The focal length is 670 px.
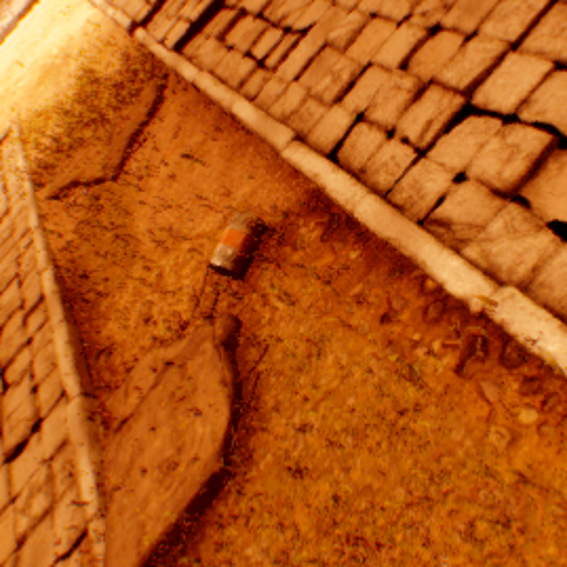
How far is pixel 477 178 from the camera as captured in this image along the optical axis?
7.15 m

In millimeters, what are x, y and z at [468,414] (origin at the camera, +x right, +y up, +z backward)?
(1574, -1077, -5613)

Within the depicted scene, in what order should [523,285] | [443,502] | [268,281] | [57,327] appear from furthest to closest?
[57,327] > [268,281] > [523,285] > [443,502]

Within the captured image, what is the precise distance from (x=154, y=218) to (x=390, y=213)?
704cm

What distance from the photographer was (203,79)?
45.4 ft

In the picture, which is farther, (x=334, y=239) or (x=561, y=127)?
(x=334, y=239)

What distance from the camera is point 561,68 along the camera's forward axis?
7.12 m

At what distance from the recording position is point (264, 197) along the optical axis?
10575 mm

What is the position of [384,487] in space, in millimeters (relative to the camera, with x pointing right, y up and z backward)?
(892, -1720, -5849)

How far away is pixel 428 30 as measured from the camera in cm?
928

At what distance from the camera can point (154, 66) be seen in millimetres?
17720

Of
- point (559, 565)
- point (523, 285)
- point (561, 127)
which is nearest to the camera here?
point (559, 565)

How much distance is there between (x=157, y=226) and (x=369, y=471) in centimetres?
855

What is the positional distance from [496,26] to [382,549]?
21.0ft

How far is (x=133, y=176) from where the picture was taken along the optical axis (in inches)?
606

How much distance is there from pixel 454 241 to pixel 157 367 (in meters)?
4.95

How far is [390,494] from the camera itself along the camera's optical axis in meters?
5.77

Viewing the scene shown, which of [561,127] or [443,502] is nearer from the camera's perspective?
[443,502]

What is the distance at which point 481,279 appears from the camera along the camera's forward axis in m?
6.28

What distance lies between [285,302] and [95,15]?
2145 centimetres

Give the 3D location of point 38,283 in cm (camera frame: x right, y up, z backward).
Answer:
(-545, 8, -1611)

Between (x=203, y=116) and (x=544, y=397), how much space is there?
10.8 meters

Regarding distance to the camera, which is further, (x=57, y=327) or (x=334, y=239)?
(x=57, y=327)
